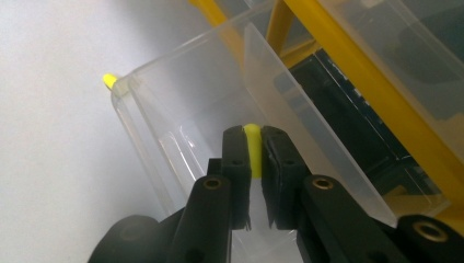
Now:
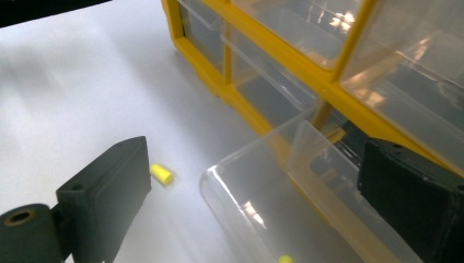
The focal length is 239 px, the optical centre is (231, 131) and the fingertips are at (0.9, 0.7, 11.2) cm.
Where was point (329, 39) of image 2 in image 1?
out of view
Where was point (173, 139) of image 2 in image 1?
[130, 47]
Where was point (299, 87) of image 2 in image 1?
out of view
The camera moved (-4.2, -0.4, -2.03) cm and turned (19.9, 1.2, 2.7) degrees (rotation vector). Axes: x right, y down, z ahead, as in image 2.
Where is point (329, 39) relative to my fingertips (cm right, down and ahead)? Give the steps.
In image 1: out of view, so can't triangulate
Estimated depth ≈ 14.0 cm
Right of the camera = (x − centre x) × depth ÷ focal length = (329 − 231) × 14.0 ÷ 239 = 5.7 cm
Down from the camera = (y − centre y) × depth ÷ focal length = (39 − 131) × 14.0 ÷ 239 = -5.4 cm
Offset = (right, down, depth) − fingertips = (5.7, -5.4, 14.0) − (0.9, 0.7, 11.2) = (4.8, -6.1, 2.8) cm
Between the fingers? no
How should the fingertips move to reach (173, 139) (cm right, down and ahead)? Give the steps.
In image 1: (130, 47)
Lens distortion: small
With the camera's turn undone = (130, 47) rotated by (-19.9, -1.2, -2.7) degrees = (128, 138)
Disparity in x = 128 − 173 = -45 px
Pixels from centre = 128 − 231 = -103 px
Depth = (focal length × move right − pixels from centre × move ahead) ÷ disparity = (239 × (-4.2) − (-103) × (-2.03)) ÷ (-45) = (-1003.8 − 209.09) ÷ (-45) = -1212.89 ÷ (-45) = 27.0 cm
Right of the camera = (x − centre x) × depth ÷ focal length = (173 − 231) × 27.0 ÷ 239 = -6.6 cm
Down from the camera = (y − centre y) × depth ÷ focal length = (139 − 131) × 27.0 ÷ 239 = 0.9 cm
Offset = (right, down, depth) − fingertips = (-6.6, 0.9, 27.0) − (0.9, 0.7, 11.2) = (-7.5, 0.2, 15.8) cm
Between the fingers? no
